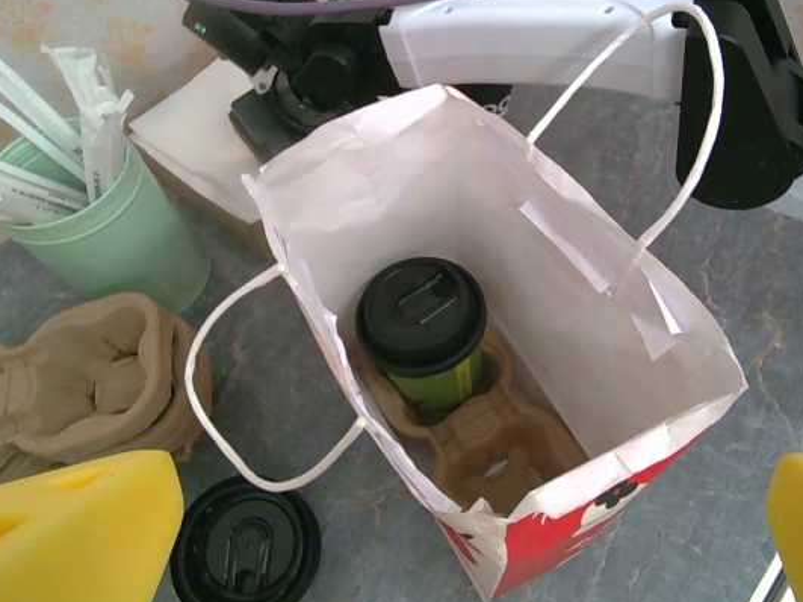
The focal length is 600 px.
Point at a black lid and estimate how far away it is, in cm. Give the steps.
Position in the image: (422, 307)
Endpoints: (357, 316), (486, 316)
Size in the image = 486 − 357 = 129 px
True size ≈ 8.5 cm
Depth = focal length × true size ÷ size in the image = 600 × 8.5 ÷ 129 = 39.5 cm
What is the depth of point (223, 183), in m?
0.564
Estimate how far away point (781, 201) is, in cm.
34.9
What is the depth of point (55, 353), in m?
0.417
